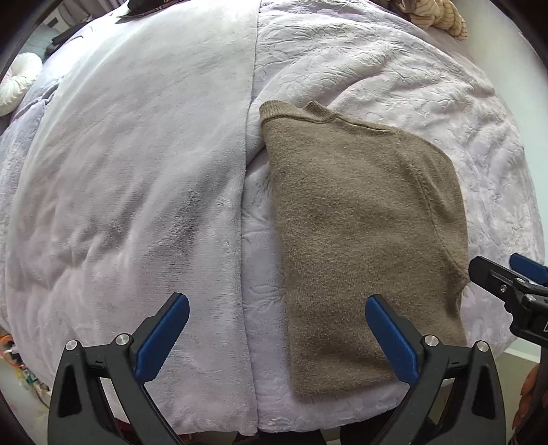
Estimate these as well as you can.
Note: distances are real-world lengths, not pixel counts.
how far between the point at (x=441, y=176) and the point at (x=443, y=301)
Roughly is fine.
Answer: Around 0.14 meters.
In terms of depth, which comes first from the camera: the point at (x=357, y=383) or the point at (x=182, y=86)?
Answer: That's the point at (x=357, y=383).
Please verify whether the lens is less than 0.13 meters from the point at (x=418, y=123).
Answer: no
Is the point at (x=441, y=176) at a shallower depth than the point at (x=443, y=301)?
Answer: no
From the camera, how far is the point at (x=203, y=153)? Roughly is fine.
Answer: The point at (x=203, y=153) sits about 0.21 meters away.
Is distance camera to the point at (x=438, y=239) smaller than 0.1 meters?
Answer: no
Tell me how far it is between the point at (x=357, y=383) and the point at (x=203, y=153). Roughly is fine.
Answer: Estimated: 0.29 meters.
